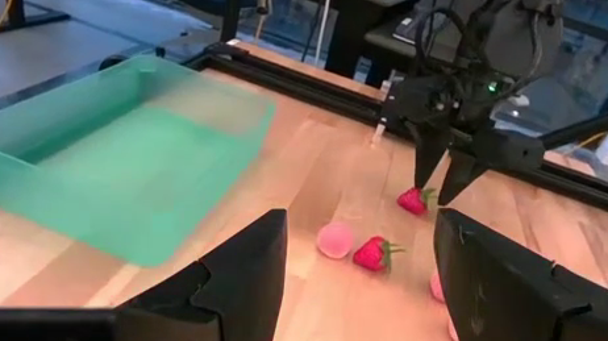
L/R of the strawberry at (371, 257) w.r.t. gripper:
Right.
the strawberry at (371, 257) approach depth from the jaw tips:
252 mm.
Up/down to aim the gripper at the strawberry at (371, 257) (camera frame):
Down.
